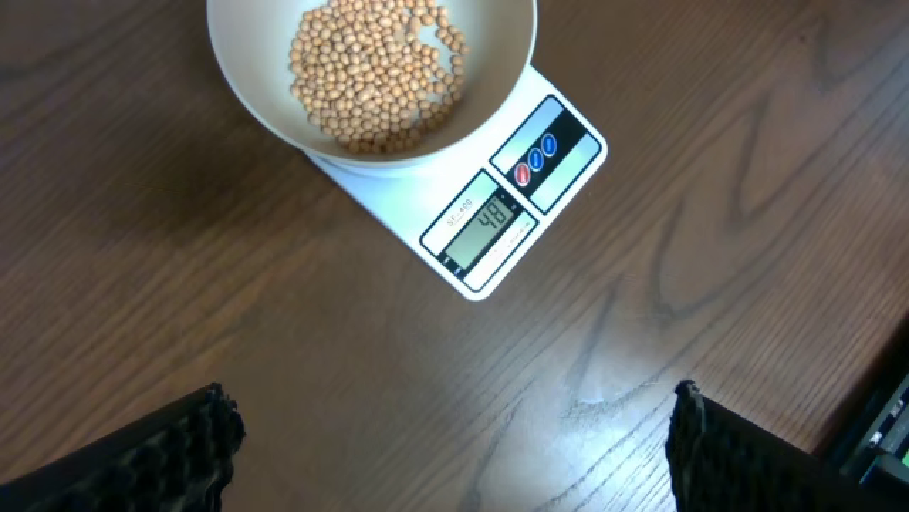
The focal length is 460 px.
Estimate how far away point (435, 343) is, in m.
0.325
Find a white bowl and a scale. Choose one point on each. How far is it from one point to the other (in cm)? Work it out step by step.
White bowl: pixel (253, 27), depth: about 25.4 cm
Scale: pixel (472, 211), depth: about 31.4 cm
Gap in the image plane: about 15.6 cm
Depth gap = 31.4 - 25.4 = 6.0 cm
Distance = sqrt(gap in the image plane^2 + depth gap^2) = sqrt(15.6^2 + 6.0^2) = 16.7 cm
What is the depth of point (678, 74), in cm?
35.8
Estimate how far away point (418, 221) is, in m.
0.308
